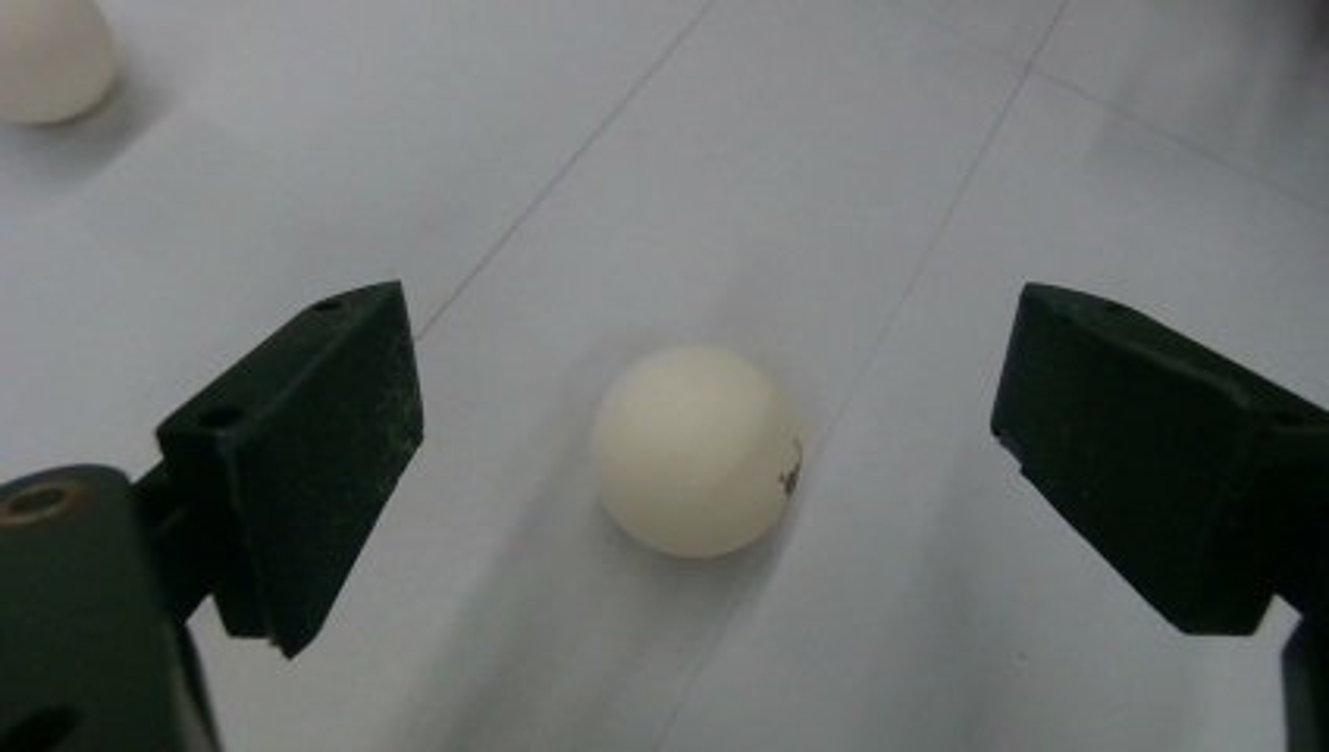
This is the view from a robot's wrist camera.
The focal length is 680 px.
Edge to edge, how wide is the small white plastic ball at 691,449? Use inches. Probably around 1.5 in.
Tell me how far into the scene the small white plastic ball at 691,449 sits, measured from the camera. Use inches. Somewhere near 4.5 in.
